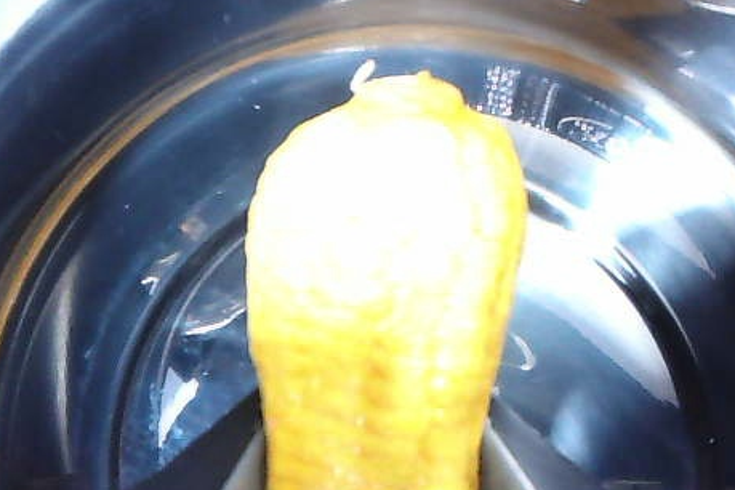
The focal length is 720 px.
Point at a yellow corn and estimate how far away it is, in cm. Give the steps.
Pixel: (383, 365)
Edge pixels: (251, 356), (500, 360)
Size in the image = √((500 − 251)² + (360 − 356)²) = 249 px
True size ≈ 3.5 cm
Distance = focal length × true size ÷ size in the image = 720 × 3.5 ÷ 249 = 10.1 cm
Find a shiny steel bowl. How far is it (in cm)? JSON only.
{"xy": [48, 204], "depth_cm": 16.4}
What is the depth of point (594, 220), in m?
0.186
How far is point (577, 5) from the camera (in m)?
0.157
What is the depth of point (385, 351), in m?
0.095
